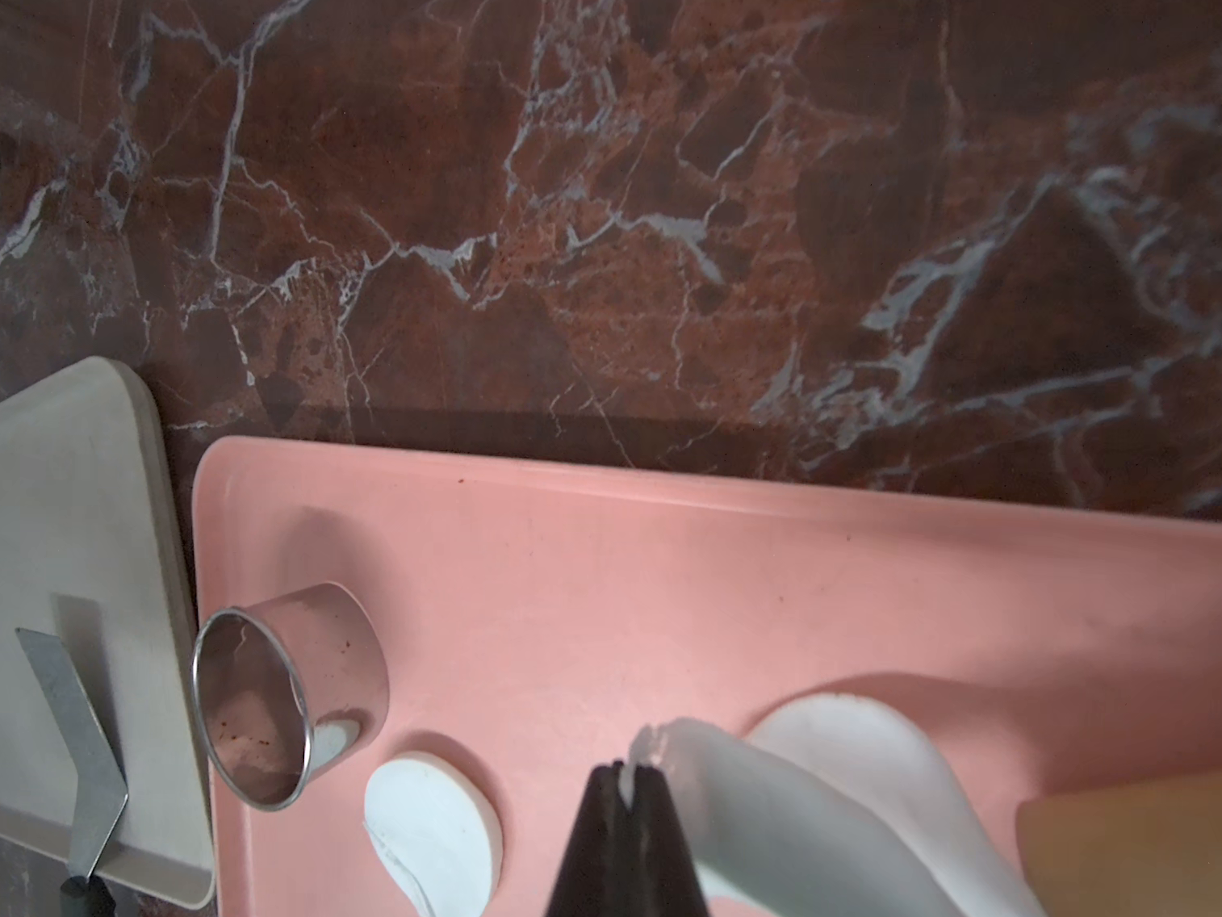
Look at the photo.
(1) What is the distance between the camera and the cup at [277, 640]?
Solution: about 0.188 m
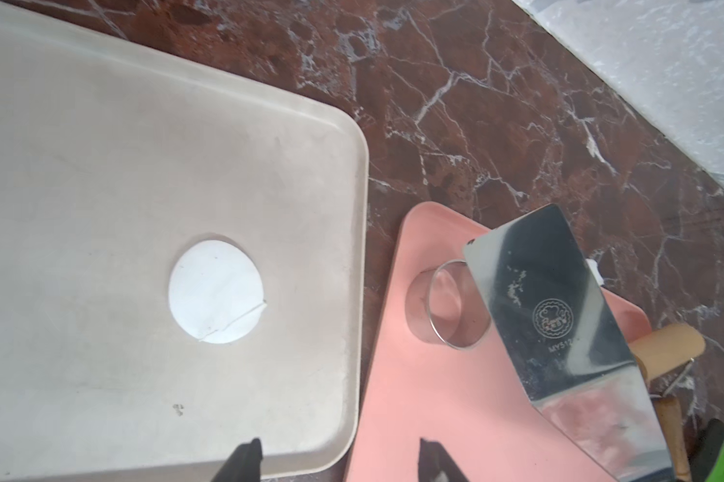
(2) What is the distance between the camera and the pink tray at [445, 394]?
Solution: about 0.299 m
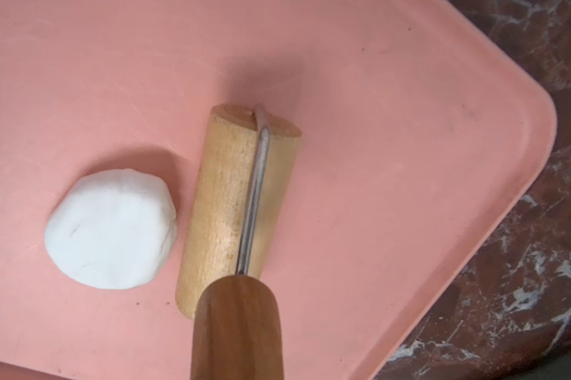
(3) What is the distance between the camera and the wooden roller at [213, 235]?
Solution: about 0.164 m
